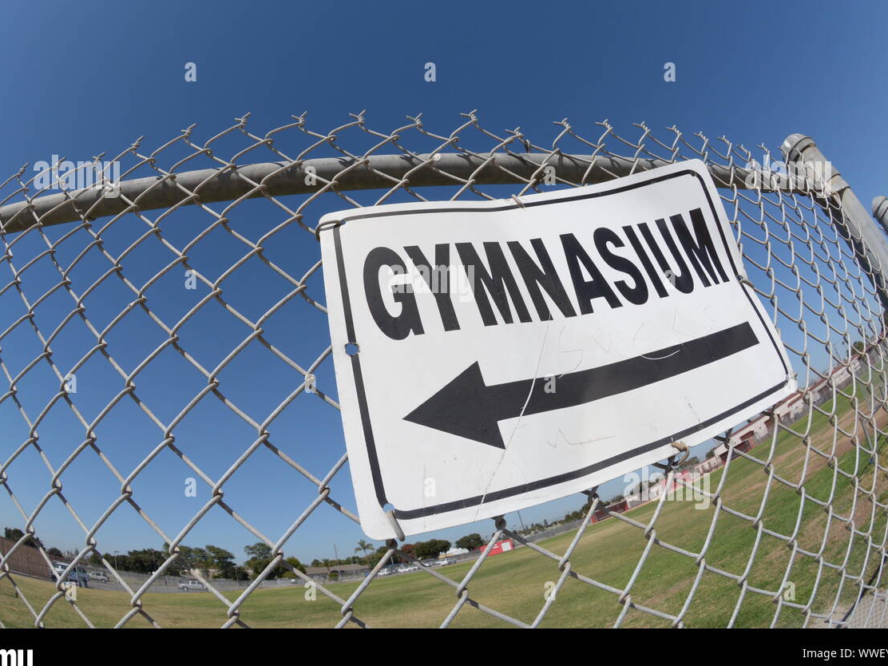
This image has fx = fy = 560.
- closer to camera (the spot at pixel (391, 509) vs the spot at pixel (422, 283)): spot at pixel (391, 509)
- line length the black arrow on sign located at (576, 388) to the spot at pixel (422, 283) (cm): 19.7
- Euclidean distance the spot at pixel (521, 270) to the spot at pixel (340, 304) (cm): 20.8
